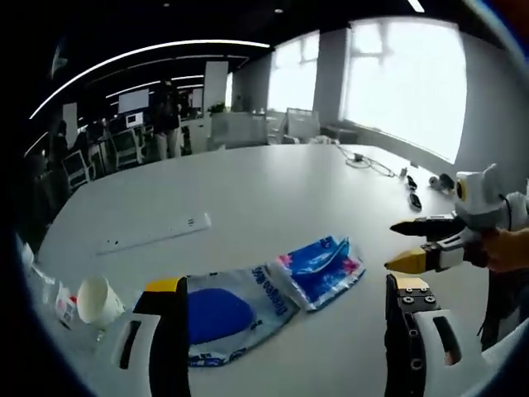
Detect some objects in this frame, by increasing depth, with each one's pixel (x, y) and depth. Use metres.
blue white plastic package: [219, 339]; 0.155 m
blue white plastic package: [313, 275]; 0.234 m
black cable: [366, 162]; 0.885 m
mesh office chair: [232, 130]; 1.717 m
mesh office chair: [302, 125]; 1.858 m
green potted plant: [218, 107]; 2.810 m

